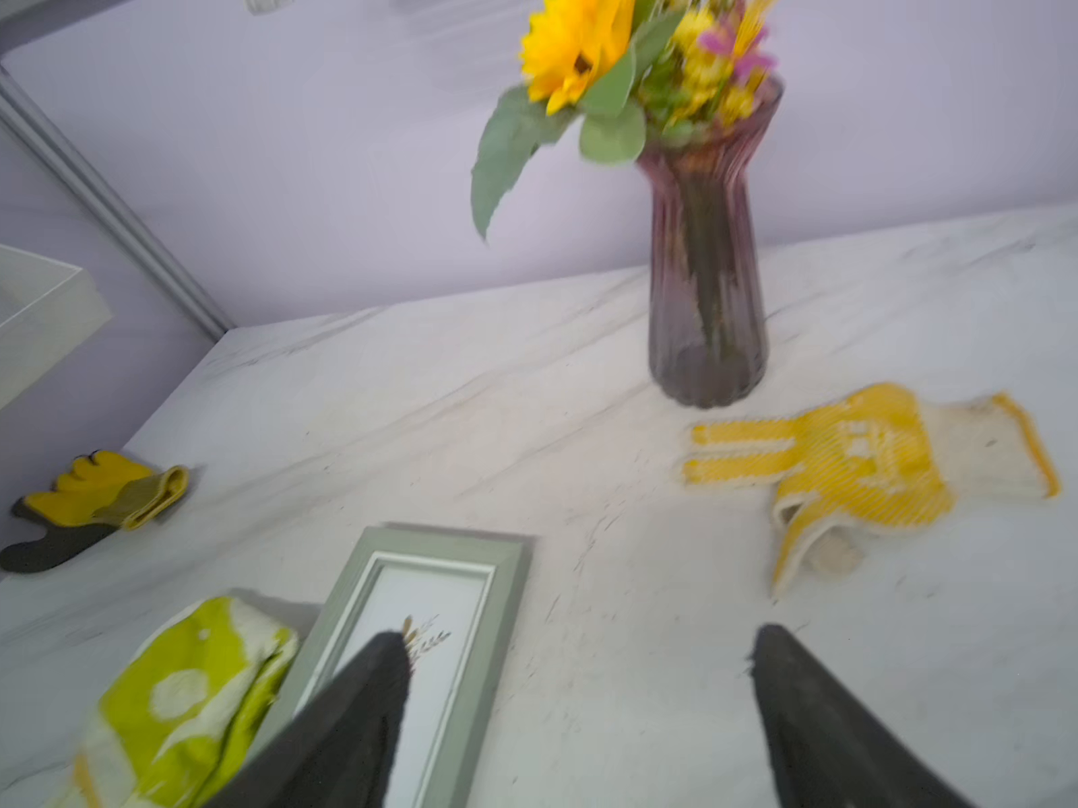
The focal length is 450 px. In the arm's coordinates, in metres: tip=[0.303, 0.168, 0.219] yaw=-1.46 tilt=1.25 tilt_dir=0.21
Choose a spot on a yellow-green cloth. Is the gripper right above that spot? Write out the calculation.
Yellow-green cloth: pixel (176, 719)
Where the gripper would land: (682, 792)
Error right in the image ~ -0.339 m
Error up in the image ~ 0.038 m
Image right, in the arm's axes = (cos(yaw), sin(yaw)) = (cos(-1.46), sin(-1.46)) = (0.111, -0.994)
Image up, in the arm's axes = (-sin(yaw), cos(yaw)) = (0.994, 0.111)
Move = error right * image right + error up * image up = -0.339 * (0.111, -0.994) + 0.038 * (0.994, 0.111) = (0.000, 0.341) m
Goal = tip + move = (0.303, 0.168) + (0.000, 0.341) = (0.303, 0.509) m
Length of the move = sqrt(0.000**2 + 0.341**2) = 0.341 m
Lined up (within 0.02 m)? 0.341 >= 0.02, so no
